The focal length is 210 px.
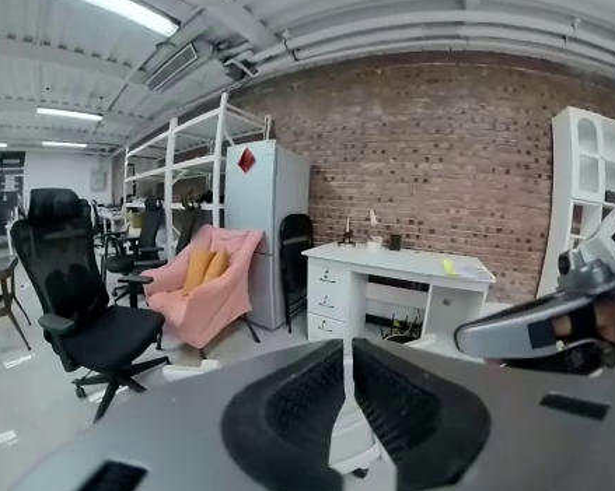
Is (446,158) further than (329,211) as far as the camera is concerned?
No

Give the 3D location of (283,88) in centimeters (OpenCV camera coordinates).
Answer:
(-33.0, -174.8, 204.3)

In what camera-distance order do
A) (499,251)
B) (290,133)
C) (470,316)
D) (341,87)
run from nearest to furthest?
(470,316) → (499,251) → (341,87) → (290,133)

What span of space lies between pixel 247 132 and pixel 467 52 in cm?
239.2

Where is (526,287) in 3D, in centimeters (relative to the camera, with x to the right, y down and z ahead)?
(171.2, 38.4, 113.9)

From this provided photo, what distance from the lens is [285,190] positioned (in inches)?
64.32

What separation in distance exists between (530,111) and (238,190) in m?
2.465

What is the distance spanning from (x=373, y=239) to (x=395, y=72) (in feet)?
5.044

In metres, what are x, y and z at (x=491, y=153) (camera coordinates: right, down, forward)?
(1.385, -0.706, 1.150)

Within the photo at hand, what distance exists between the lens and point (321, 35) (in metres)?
1.303

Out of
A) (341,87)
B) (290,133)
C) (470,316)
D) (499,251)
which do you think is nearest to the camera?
(470,316)

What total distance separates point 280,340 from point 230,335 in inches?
16.92

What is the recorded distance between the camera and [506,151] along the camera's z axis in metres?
1.080

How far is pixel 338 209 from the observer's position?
6.264 feet

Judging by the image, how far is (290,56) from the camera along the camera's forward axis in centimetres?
163.1

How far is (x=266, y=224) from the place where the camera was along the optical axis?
1.575 metres

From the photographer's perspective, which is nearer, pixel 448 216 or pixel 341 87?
pixel 448 216

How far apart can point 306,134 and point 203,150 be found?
67.59 inches

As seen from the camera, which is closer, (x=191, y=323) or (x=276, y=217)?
(x=191, y=323)

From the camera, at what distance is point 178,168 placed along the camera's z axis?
6.864 ft

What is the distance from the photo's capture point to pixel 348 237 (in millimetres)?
1684

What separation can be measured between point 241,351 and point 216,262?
688 millimetres

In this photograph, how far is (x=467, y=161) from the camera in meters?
1.265
